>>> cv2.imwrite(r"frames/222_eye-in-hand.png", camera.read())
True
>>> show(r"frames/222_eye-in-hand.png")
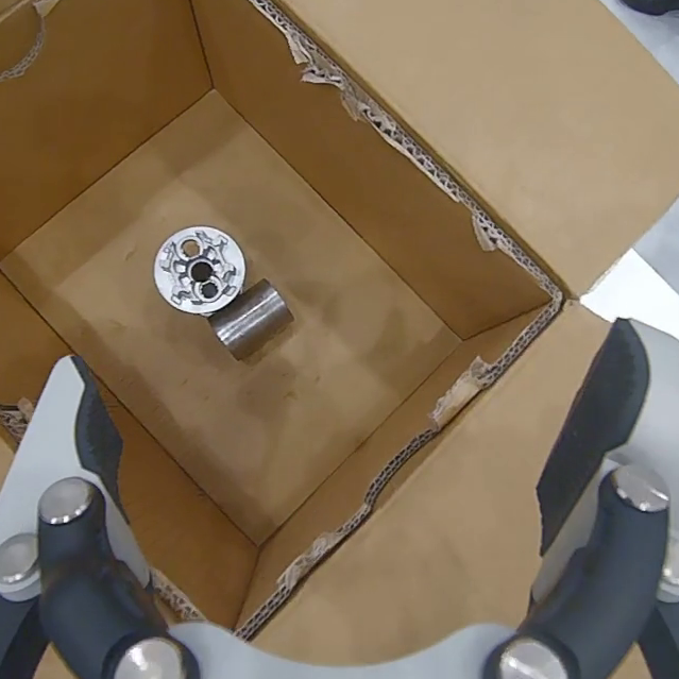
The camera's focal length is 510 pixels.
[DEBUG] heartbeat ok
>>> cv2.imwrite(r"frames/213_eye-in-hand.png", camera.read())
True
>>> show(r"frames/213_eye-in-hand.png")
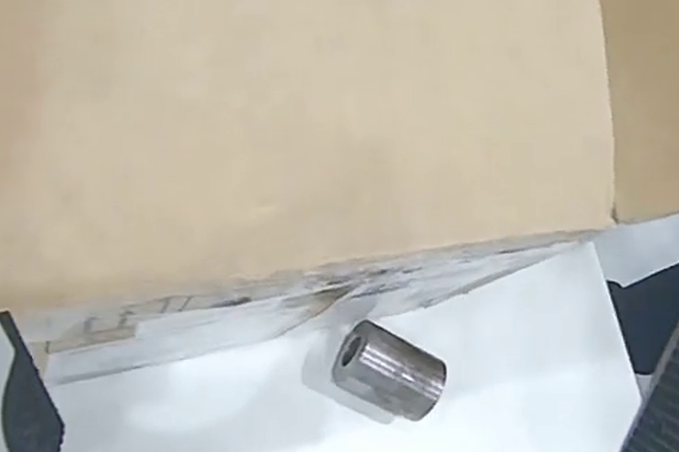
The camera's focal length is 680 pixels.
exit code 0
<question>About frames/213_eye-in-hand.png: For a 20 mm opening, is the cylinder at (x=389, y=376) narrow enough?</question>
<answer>No</answer>
